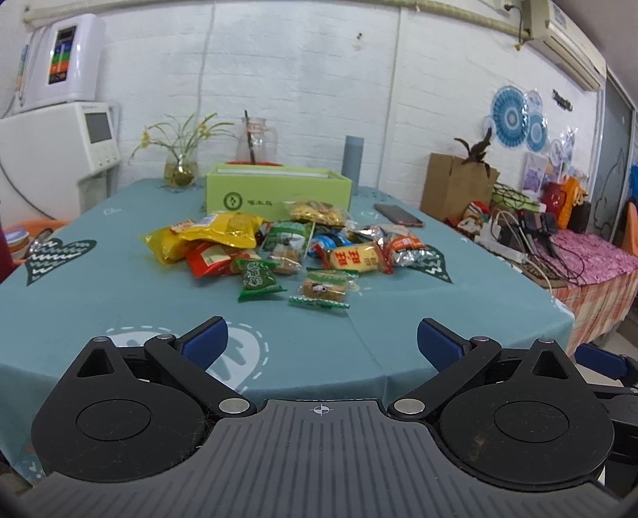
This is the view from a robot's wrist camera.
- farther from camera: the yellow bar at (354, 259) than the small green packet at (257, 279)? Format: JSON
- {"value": true}
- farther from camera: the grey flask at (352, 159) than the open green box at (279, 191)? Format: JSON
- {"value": true}
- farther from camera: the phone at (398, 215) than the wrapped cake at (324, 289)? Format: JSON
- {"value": true}
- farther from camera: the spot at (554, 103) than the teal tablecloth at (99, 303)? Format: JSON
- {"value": true}
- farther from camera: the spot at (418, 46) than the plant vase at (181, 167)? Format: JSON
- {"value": true}
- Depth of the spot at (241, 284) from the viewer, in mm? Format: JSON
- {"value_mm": 345}
